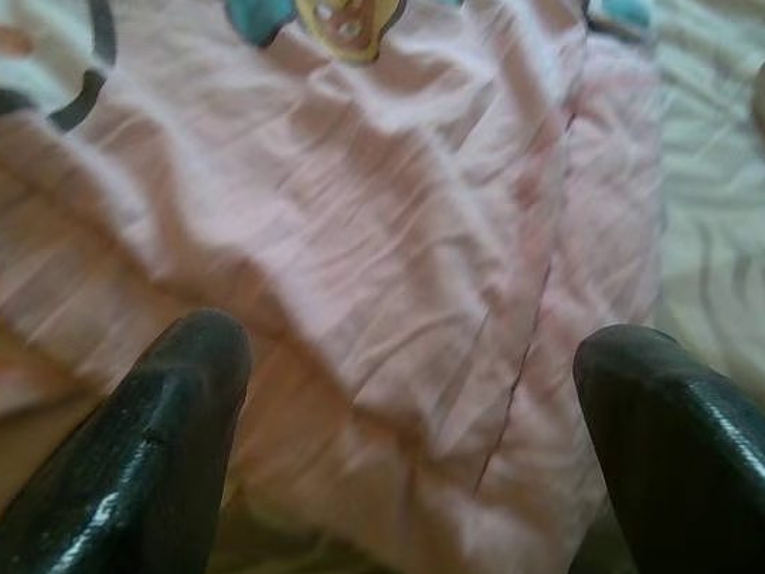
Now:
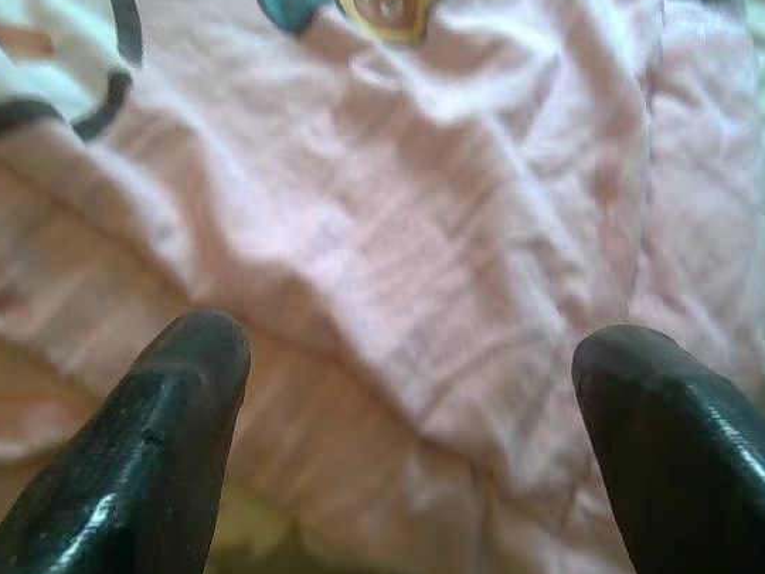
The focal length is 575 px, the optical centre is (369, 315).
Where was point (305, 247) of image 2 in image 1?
[258, 236]
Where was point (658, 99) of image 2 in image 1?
[576, 123]
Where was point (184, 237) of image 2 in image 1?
[148, 223]
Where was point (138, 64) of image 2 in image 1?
[111, 65]
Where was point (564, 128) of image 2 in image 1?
[494, 143]
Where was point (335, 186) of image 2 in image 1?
[289, 184]
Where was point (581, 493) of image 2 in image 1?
[495, 458]
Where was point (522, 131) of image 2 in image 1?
[456, 142]
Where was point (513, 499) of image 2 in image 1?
[434, 462]
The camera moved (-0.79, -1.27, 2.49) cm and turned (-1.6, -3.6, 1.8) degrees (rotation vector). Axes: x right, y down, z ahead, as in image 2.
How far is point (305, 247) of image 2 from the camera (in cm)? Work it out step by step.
Match in image 1: (258, 236)
Lens distortion: small
With the camera's turn undone = (258, 236) rotated by (1.6, 3.6, -1.8) degrees = (292, 223)
Parallax in y = 223 - 247 = -24 px
Pixels from centre = 223 - 315 = -92 px
Depth = (focal length * move down - pixels from centre * move ahead) / parallax = (575 * (-1.27) - (-92) * 2.49) / (-24) = (-730.25 - (-229.08)) / (-24) = -501.17 / (-24) = 20.9 cm
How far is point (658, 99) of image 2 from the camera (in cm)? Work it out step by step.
Match in image 1: (576, 123)
Lens distortion: small
With the camera's turn undone = (576, 123) rotated by (1.6, 3.6, -1.8) degrees = (613, 93)
Parallax in x = 613 - 658 = -45 px
Pixels from centre = 613 - 369 = 244 px
Depth = (focal length * move right - pixels from centre * move ahead) / parallax = (575 * (-0.79) - 244 * 2.49) / (-45) = (-454.25 - 607.56) / (-45) = -1061.81 / (-45) = 23.6 cm
